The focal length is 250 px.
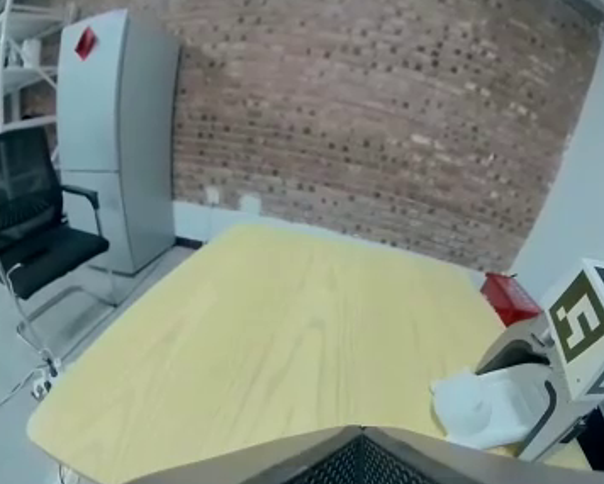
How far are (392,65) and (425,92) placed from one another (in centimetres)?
23.9

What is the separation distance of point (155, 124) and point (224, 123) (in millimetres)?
426

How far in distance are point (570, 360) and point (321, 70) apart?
1713 mm

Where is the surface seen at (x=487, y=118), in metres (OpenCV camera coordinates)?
(1.056, -0.813, 1.271)

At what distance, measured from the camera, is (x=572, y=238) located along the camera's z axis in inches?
39.42

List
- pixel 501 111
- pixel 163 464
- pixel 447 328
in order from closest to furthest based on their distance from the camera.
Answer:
pixel 163 464
pixel 447 328
pixel 501 111

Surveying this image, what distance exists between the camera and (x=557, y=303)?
0.13 meters

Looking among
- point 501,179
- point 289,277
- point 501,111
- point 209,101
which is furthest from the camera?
point 209,101

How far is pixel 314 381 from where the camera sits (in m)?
0.24

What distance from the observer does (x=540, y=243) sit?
127.9 cm

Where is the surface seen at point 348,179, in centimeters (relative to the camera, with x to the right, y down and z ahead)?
(28.4, -40.3, 162.4)

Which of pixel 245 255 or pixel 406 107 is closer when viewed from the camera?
pixel 245 255

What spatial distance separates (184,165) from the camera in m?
1.83

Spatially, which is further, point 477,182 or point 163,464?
point 477,182

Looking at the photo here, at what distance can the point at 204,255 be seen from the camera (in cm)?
48.2

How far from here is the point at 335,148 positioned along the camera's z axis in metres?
1.58

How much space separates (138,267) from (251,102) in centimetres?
124.0

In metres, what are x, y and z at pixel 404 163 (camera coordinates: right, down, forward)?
(0.609, -0.502, 1.506)

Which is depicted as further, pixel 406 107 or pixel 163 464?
pixel 406 107

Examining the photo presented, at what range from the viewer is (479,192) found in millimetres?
1435

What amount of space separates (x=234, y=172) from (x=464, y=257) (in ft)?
5.58

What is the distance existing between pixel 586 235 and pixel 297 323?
165.5 centimetres

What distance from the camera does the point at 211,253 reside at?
0.49 meters
